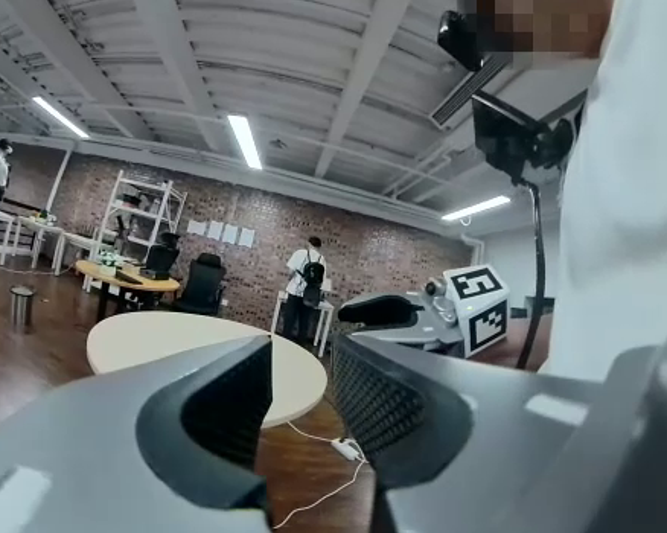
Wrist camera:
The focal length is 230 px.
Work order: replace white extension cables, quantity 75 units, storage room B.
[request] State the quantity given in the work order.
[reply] The work order gives a quantity of 75 units.
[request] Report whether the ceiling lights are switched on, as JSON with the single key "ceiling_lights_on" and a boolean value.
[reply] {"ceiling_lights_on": true}
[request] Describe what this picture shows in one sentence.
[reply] A wide-angle view past a pair of gripper jaws shows a workshop-like office with a brick wall, tables, shelves, a second device bearing black-and-white square markers, and people in the room.
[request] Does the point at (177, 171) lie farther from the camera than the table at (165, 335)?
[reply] yes
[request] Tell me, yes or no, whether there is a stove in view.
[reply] No, there's no stove in view.
